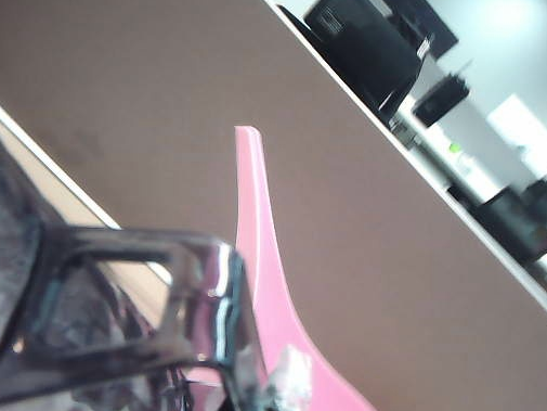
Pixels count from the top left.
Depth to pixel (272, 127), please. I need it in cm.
52.0 cm
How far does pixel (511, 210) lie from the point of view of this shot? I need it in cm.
270.4 cm
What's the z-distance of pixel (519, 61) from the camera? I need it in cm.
357.3 cm
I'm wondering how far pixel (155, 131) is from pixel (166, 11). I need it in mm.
130 mm
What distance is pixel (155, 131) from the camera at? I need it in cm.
56.5 cm
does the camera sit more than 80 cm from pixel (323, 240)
No
